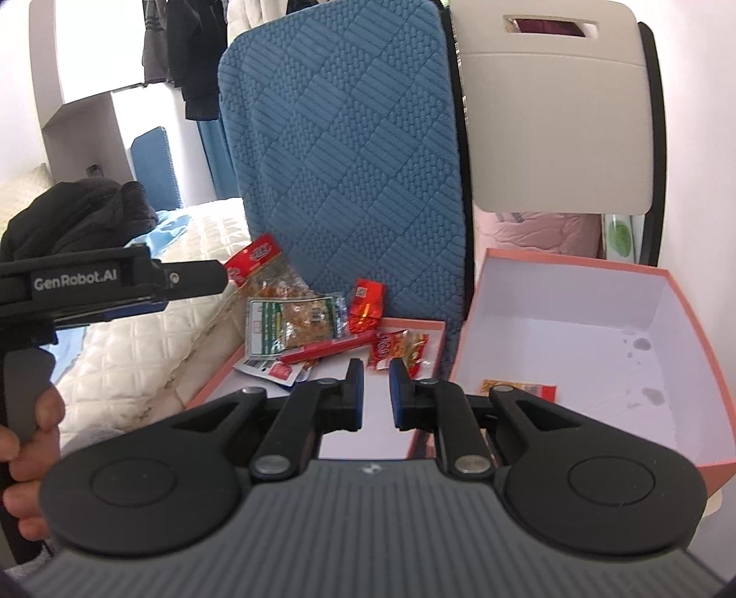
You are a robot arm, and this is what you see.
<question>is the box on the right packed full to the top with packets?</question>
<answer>no, the box on the right is mostly empty.</answer>
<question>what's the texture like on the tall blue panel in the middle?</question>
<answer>quilted, with woven-look diagonal lines</answer>
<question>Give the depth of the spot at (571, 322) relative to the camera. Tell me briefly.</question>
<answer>45.2 centimetres or so.</answer>
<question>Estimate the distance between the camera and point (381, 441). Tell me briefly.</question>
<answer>About 36.7 centimetres.</answer>
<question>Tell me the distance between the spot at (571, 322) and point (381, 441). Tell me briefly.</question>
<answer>Around 32.7 centimetres.</answer>
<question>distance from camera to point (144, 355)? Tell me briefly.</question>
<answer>Around 37.2 centimetres.</answer>
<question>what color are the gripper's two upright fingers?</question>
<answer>black</answer>
